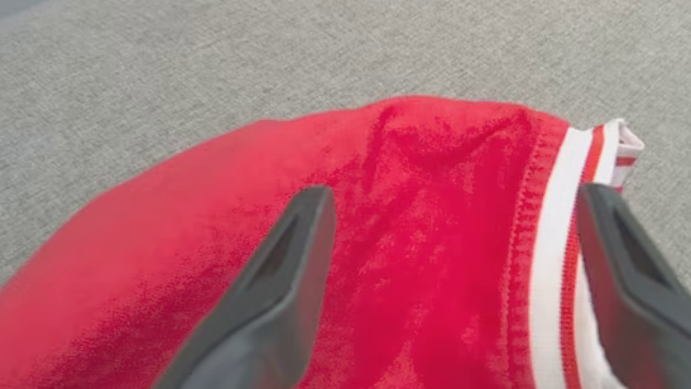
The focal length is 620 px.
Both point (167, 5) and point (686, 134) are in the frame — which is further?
point (167, 5)

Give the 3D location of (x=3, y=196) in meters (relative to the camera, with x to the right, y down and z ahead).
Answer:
(-0.105, 0.000, 0.206)

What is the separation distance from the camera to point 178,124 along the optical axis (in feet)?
0.756

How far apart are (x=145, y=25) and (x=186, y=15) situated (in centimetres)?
1.7

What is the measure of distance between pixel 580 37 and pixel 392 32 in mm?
94

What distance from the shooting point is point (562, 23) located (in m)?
0.292

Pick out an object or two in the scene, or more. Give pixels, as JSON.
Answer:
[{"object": "garment", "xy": [4, 384]}]

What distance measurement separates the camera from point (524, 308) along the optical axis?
0.482ft

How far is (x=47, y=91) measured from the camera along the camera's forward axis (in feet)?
0.790

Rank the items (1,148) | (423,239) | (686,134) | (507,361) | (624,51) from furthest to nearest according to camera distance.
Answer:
(624,51), (686,134), (1,148), (423,239), (507,361)

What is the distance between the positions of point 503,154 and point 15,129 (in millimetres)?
167

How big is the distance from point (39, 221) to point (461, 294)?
0.130m

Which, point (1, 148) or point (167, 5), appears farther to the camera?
point (167, 5)

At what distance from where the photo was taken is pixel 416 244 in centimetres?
16.7

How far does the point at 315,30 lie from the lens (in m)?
0.274

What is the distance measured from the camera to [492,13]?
293 mm

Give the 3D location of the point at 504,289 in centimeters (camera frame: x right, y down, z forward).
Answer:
(4.0, 2.4, 15.3)

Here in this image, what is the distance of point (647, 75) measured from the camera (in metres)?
0.272
